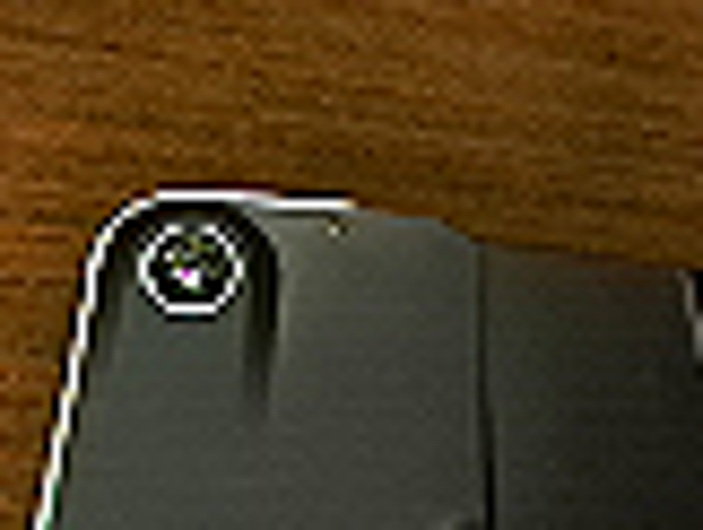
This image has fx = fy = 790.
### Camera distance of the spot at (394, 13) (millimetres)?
838 mm

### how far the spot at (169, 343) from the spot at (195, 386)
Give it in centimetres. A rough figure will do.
3 cm

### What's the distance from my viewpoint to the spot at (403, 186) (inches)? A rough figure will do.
31 in

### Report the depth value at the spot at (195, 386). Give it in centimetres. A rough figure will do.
44 cm

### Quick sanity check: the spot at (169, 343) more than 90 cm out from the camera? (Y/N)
N

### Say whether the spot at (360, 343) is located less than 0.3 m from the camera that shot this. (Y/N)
N

